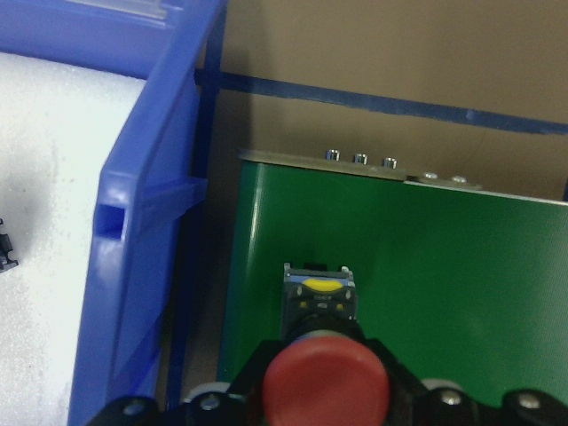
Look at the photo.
Q: Is the yellow button at <324, 286> misaligned with the gripper's forward direction by a distance of more than 12 millimetres? True or false?
A: True.
Q: With the red button at <328, 381> as the fixed target, is the yellow button at <324, 286> moved down or up in the image?
A: Down.
